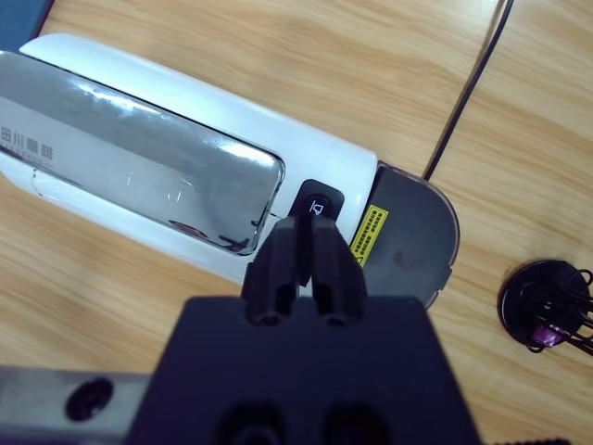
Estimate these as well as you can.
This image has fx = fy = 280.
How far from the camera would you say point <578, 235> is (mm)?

326mm

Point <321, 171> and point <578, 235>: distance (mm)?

384mm

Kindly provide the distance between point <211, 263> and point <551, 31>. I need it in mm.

447mm

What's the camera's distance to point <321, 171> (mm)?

124mm

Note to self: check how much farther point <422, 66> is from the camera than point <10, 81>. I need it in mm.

193mm

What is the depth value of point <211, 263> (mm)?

139mm

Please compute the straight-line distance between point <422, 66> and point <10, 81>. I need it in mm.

358mm

